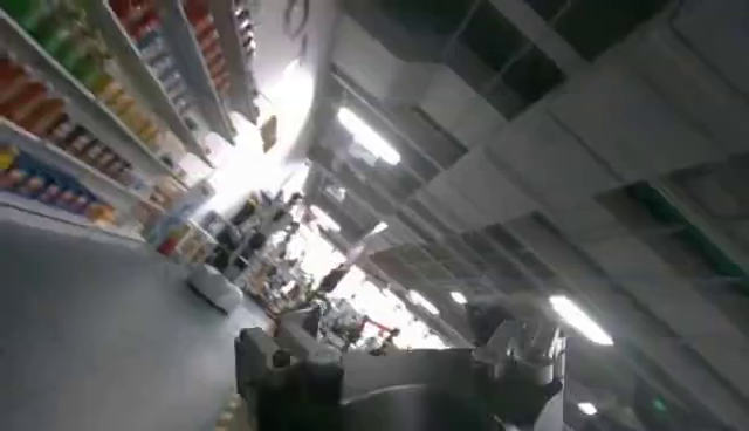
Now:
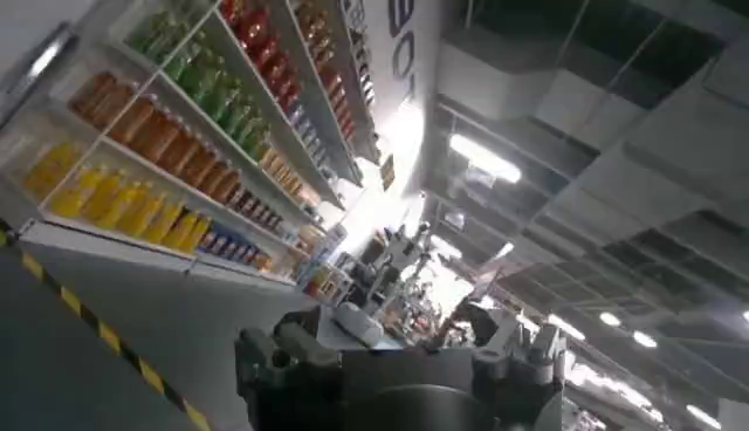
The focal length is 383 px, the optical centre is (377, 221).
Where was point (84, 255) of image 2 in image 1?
out of view
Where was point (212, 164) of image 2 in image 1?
[21, 85]
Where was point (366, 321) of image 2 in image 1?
[225, 286]
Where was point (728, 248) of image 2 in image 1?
[548, 246]
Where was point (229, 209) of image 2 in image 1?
[50, 144]
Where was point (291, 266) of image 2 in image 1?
[141, 220]
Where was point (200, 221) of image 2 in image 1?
[2, 154]
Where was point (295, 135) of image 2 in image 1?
[148, 71]
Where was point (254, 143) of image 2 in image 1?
[89, 70]
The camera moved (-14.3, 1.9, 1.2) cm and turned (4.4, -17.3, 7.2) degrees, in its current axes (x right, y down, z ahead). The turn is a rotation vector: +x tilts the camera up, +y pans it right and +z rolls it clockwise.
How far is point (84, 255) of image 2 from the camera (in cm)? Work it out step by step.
Same point in image 1: out of view, so can't triangulate
Depth ≈ 154.6 cm
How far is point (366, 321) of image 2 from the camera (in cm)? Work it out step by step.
Same point in image 1: (225, 286)
Lens distortion: small
Without the rotation = (225, 286) rotated by (-4.4, 17.3, -7.2) degrees = (357, 322)
Shift in x = 357 - 366 = -9 px, too small to triangulate
Depth ≈ 459.9 cm
